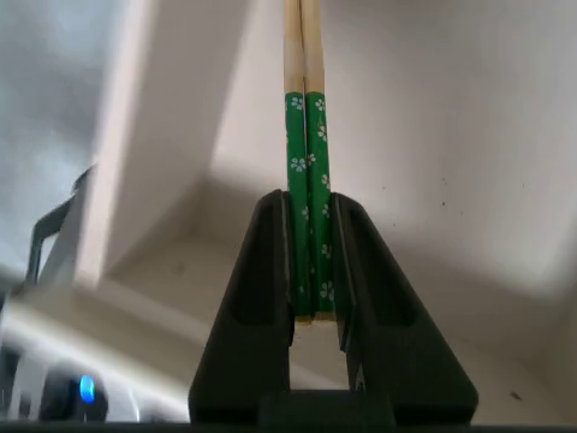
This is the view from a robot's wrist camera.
**Question:** Which lies at the greater depth: the surface at (128, 110) or the surface at (540, 271)?
**Answer:** the surface at (540, 271)

**Question:** Work out how far the surface at (452, 156) is from the camera's viewpoint.
**Answer:** 31 cm

**Question:** What's the distance from my viewpoint to the surface at (267, 119)?
**Answer:** 34 cm

**Question:** How far away does the surface at (500, 36) sit from the point where this was shot?
**Answer:** 29 cm

**Question:** The surface at (390, 75) is how far from the camera?
**Answer:** 31 cm

**Question:** Say how far the surface at (540, 271) is from the surface at (390, 75).
**Answer:** 20 cm

